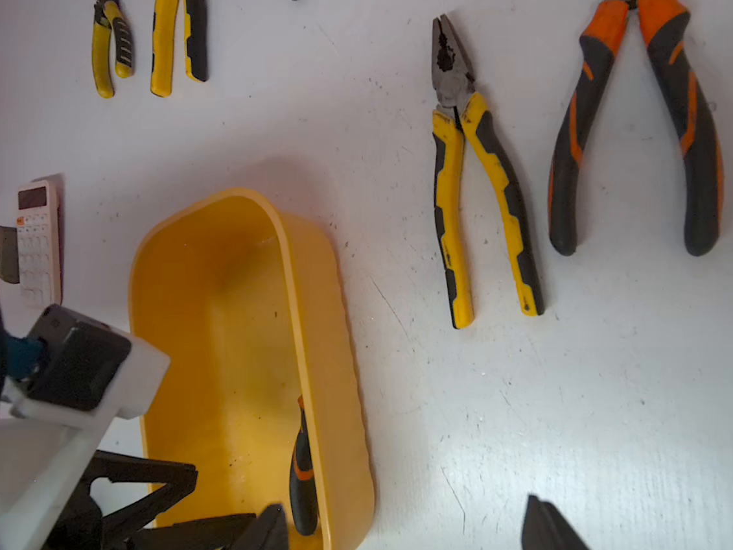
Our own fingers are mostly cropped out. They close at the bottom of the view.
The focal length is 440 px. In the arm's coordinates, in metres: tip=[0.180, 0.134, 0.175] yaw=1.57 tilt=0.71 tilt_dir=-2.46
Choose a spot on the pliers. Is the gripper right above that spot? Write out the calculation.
Pliers: pixel (461, 115)
Spot straight below the gripper: (561, 397)
Error right in the image: about -0.051 m
Error up in the image: about 0.151 m
Image right, in the arm's axes = (cos(yaw), sin(yaw)) = (cos(1.57), sin(1.57)) = (0.001, 1.000)
Image up, in the arm's axes = (-sin(yaw), cos(yaw)) = (-1.000, 0.001)
Move = error right * image right + error up * image up = -0.051 * (0.001, 1.000) + 0.151 * (-1.000, 0.001) = (-0.151, -0.051) m
Goal = tip + move = (0.180, 0.134) + (-0.151, -0.051) = (0.029, 0.083) m
Length of the move = sqrt((-0.151)^2 + (-0.051)^2) = 0.159 m
Lined up (within 0.02 m)? 0.159 >= 0.02, so no
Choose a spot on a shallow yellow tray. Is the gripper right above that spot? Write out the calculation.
Shallow yellow tray: pixel (236, 291)
Spot straight below the gripper: (561, 397)
Error right in the image: about -0.259 m
Error up in the image: about 0.057 m
Image right, in the arm's axes = (cos(yaw), sin(yaw)) = (cos(1.57), sin(1.57)) = (0.001, 1.000)
Image up, in the arm's axes = (-sin(yaw), cos(yaw)) = (-1.000, 0.001)
Move = error right * image right + error up * image up = -0.259 * (0.001, 1.000) + 0.057 * (-1.000, 0.001) = (-0.057, -0.259) m
Goal = tip + move = (0.180, 0.134) + (-0.057, -0.259) = (0.123, -0.125) m
Length of the move = sqrt((-0.057)^2 + (-0.259)^2) = 0.265 m
Lined up (within 0.02 m)? 0.265 >= 0.02, so no
